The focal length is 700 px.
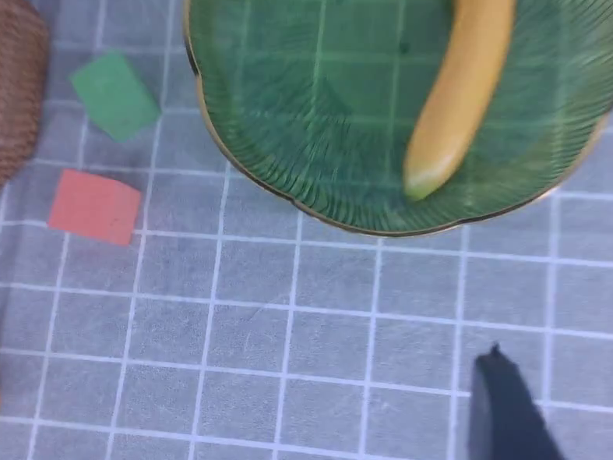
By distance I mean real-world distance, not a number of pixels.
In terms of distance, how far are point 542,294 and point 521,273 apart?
0.63 inches

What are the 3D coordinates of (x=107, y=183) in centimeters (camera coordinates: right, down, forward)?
(-11.5, -2.7, 40.9)

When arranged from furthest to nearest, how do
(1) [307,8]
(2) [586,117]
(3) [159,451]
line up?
(1) [307,8], (3) [159,451], (2) [586,117]

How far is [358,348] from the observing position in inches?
15.97

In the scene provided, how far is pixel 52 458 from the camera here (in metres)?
0.417

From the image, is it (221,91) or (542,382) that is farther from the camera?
(221,91)

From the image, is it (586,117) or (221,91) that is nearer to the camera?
(586,117)

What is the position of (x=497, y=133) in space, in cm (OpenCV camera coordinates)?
(11.2, -5.7, 41.7)

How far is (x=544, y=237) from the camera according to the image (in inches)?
15.84

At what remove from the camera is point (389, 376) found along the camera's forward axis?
400 mm

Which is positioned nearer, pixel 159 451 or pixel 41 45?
pixel 159 451

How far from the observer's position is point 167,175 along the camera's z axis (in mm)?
445

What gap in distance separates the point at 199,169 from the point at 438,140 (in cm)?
15.0

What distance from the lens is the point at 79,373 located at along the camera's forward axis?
0.427 m

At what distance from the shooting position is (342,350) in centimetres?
40.7

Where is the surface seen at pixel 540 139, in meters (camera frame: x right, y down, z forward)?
(0.133, -0.052, 0.404)

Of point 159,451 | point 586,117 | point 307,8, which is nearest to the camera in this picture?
point 586,117

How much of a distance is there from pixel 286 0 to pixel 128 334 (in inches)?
9.14

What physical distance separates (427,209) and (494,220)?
0.041 meters

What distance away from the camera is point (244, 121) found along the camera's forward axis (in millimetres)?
436

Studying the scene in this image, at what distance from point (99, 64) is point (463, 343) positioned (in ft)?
0.891

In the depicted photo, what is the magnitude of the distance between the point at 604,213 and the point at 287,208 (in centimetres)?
18.2

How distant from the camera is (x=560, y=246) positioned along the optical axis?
1.313 ft
